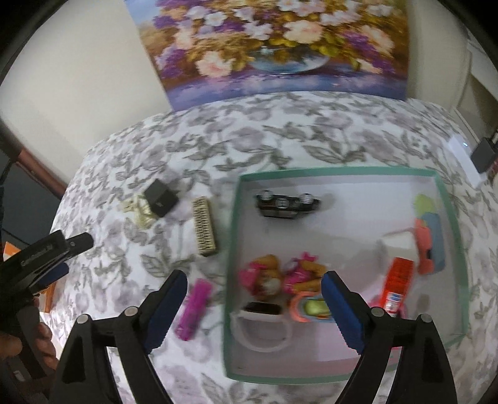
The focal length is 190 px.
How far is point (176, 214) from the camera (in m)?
0.273
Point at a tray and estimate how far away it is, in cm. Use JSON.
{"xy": [365, 202], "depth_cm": 21.1}
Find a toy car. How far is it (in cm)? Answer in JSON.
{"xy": [284, 206], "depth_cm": 20.3}
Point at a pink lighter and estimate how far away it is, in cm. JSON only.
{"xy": [192, 314], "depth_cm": 19.6}
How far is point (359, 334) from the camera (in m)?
0.059
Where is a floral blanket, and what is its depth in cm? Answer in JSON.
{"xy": [199, 149], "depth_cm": 32.4}
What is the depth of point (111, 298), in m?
0.235
